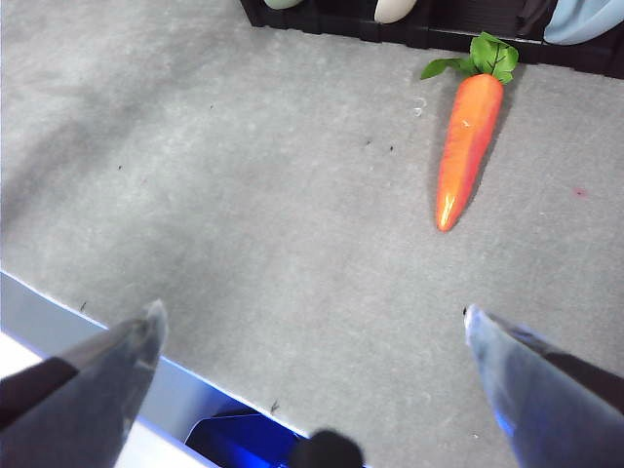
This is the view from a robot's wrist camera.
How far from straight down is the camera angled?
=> ~30°
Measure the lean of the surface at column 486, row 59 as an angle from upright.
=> ~62°
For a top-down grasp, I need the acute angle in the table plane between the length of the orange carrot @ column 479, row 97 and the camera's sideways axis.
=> ~66°
